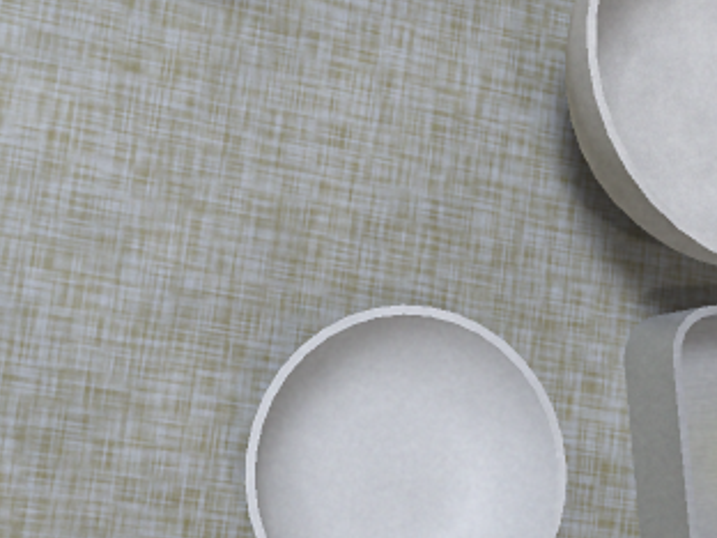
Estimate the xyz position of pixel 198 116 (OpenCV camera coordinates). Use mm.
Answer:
(-55, -52, 306)

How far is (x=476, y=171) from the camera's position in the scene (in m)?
0.337

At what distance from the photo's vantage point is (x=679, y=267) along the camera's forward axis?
0.358 metres

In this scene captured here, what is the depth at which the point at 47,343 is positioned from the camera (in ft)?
0.903

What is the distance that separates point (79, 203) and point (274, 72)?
83 mm

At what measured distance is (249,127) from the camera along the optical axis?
311 millimetres

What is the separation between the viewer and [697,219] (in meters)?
0.353

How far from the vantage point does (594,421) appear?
0.336 metres

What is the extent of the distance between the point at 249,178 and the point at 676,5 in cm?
18.0

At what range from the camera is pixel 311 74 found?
32.2cm

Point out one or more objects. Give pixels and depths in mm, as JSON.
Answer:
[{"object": "bowl", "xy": [405, 477], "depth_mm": 304}]

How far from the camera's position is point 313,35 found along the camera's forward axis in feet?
1.065

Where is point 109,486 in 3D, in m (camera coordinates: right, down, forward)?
(-0.081, 0.070, 0.274)
